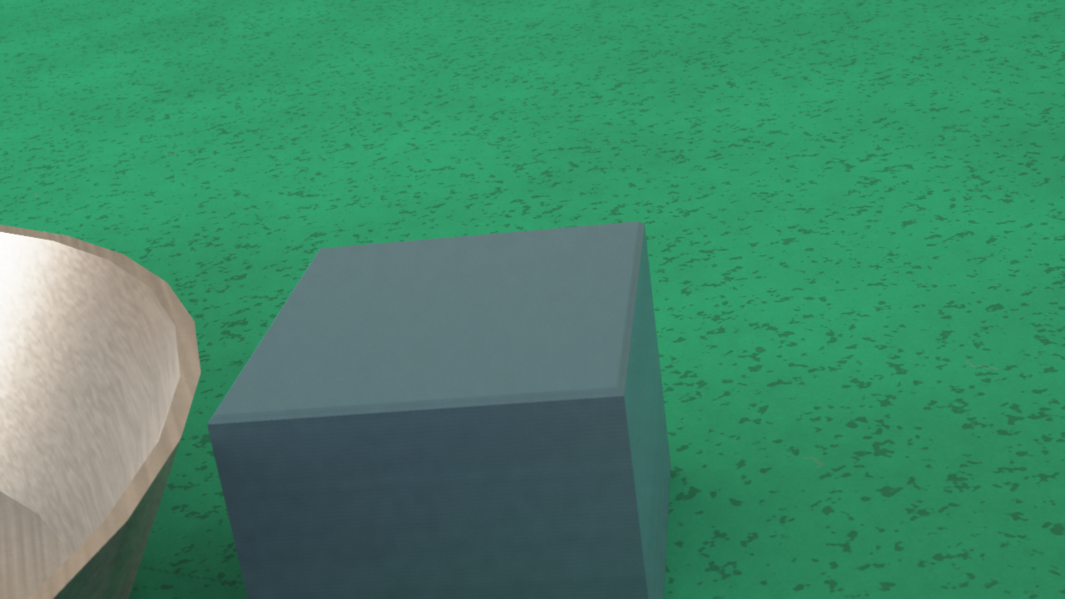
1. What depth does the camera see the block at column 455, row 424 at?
approx. 20.3 cm
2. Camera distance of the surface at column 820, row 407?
approx. 28.8 cm
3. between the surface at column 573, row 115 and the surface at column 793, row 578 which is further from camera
the surface at column 573, row 115
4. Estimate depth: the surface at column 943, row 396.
approx. 28.6 cm
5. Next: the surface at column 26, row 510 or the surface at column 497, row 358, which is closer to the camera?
the surface at column 497, row 358
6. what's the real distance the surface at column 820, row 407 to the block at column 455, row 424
approx. 10.6 cm
